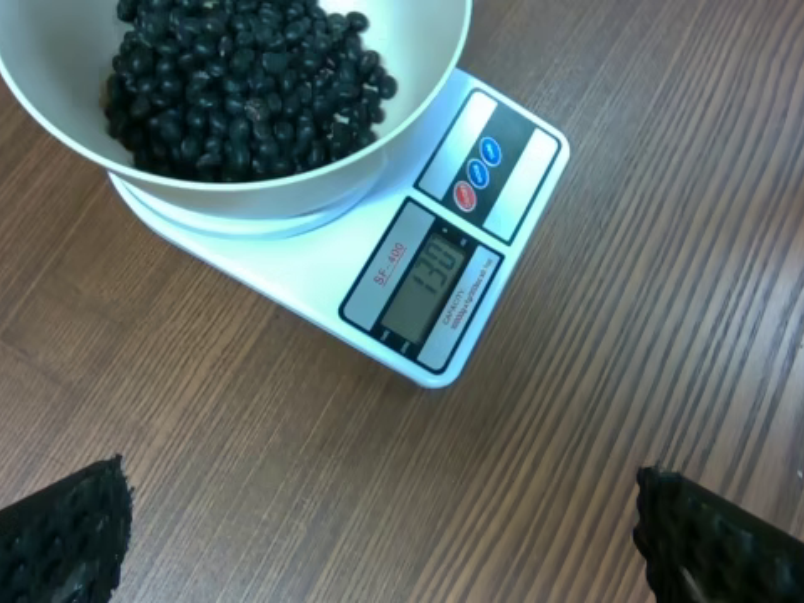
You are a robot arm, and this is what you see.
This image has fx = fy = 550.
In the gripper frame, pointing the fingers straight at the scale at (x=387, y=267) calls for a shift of 0.3 centimetres to the left and 2.4 centimetres down.
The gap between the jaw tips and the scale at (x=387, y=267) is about 16.6 centimetres.
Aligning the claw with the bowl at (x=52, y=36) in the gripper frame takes 12.9 centimetres to the left and 7.3 centimetres up.
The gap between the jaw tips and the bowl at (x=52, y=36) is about 21.6 centimetres.
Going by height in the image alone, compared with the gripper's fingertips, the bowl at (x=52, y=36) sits higher.
